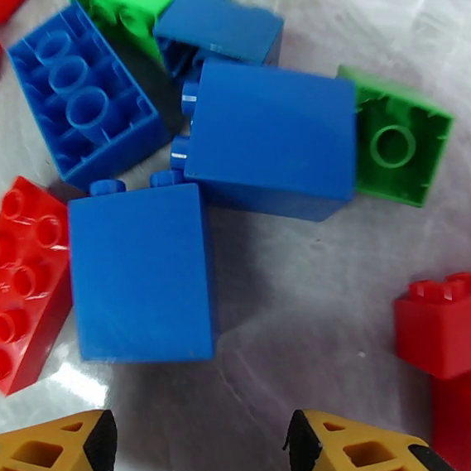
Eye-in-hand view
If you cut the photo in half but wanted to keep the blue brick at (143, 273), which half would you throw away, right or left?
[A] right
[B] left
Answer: A
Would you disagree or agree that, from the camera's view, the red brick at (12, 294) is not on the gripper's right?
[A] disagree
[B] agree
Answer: B
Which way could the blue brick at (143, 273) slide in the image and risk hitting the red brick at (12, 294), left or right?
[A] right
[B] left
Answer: B
